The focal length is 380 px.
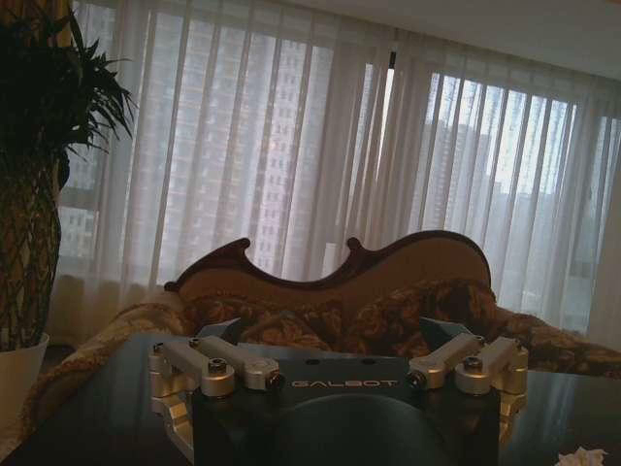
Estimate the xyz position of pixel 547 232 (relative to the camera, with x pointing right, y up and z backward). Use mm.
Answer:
(1747, 38, -2808)

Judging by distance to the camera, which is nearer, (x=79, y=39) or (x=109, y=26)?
(x=79, y=39)

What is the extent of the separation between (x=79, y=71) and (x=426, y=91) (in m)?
2.086

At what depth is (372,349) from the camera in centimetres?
164.8

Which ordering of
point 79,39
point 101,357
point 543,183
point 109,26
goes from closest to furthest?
point 101,357, point 79,39, point 109,26, point 543,183

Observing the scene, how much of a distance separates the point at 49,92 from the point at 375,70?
1865 millimetres

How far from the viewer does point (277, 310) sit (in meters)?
1.692

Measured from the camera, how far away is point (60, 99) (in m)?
1.544

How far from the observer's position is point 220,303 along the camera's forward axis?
161.8 cm

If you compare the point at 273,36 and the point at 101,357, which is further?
the point at 273,36

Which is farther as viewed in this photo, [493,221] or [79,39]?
[493,221]

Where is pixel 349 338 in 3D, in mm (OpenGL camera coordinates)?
(168, -448, -1699)

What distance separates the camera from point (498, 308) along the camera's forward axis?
1.821 meters

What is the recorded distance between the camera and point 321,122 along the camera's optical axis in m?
2.484

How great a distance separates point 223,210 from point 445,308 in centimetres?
144.1

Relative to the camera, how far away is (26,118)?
4.894 feet

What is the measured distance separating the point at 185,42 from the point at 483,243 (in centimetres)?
238.7

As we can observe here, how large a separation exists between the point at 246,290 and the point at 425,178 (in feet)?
5.051

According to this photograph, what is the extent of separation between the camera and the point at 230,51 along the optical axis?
2363 mm

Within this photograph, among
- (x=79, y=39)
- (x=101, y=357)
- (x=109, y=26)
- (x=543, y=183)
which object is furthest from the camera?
(x=543, y=183)

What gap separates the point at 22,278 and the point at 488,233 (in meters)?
2.732

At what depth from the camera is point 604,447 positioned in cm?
47.8

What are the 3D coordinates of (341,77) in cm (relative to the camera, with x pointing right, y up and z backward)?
(19.0, 104.8, -248.8)
